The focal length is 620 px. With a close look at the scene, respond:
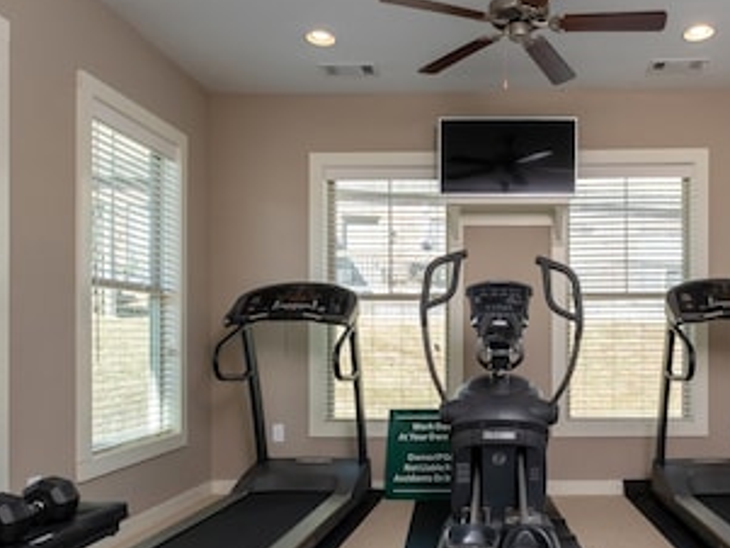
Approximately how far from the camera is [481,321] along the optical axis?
130 inches

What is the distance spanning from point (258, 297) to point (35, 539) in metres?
2.13

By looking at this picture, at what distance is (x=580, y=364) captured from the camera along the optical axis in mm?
4258

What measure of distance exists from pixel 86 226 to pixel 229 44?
1.43 meters

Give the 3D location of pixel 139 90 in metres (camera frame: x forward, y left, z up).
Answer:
(4.12, 1.24, 1.03)

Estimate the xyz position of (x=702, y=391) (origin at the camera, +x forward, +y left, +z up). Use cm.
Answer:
(395, -239, -83)

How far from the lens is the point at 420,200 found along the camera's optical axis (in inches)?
182

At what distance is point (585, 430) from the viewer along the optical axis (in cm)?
411

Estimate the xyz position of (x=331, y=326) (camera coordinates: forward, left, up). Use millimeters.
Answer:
(4409, 189, -387)

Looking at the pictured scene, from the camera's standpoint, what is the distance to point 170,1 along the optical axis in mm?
3744

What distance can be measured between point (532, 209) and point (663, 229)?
3.16 ft

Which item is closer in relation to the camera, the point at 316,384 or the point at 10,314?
the point at 10,314

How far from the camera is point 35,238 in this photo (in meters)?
3.25

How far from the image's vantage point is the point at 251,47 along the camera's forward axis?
13.7 ft

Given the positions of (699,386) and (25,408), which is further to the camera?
(699,386)

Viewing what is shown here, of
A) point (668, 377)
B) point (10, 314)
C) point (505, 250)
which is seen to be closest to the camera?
point (10, 314)

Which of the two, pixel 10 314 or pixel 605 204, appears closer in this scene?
pixel 10 314

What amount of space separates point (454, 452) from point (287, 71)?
2.79 metres

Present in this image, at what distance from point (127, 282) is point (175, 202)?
0.73 m

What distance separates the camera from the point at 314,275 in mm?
4662

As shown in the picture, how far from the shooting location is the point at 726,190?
407 cm

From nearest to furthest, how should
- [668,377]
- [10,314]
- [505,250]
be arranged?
[10,314] → [668,377] → [505,250]

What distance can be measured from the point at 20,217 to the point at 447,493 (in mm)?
2860
